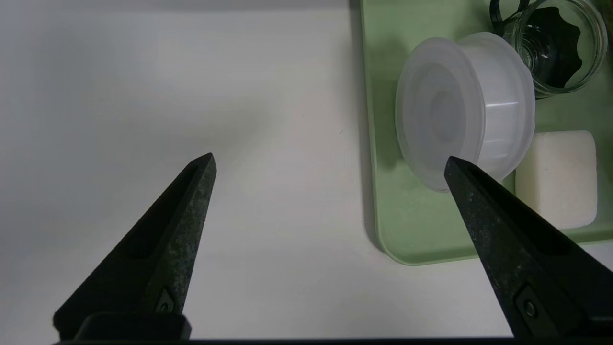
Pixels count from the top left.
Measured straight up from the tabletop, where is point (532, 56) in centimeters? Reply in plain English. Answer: Measured up from the tabletop, point (532, 56) is at 1.7 cm.
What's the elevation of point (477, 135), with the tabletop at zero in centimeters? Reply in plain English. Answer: Point (477, 135) is 10.2 cm above the tabletop.
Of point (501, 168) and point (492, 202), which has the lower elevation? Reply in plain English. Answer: Of point (501, 168) and point (492, 202), point (501, 168) is lower.
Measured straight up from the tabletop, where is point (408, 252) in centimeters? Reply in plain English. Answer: Relative to the tabletop, the height of point (408, 252) is 0.0 cm.
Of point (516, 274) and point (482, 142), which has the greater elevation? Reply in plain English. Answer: Of point (516, 274) and point (482, 142), point (516, 274) is higher.
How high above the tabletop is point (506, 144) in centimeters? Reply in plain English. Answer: Point (506, 144) is 9.7 cm above the tabletop.
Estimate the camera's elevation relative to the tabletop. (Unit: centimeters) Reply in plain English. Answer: The camera is 26.1 cm above the tabletop.
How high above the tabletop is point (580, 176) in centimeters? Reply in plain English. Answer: Point (580, 176) is 3.0 cm above the tabletop.
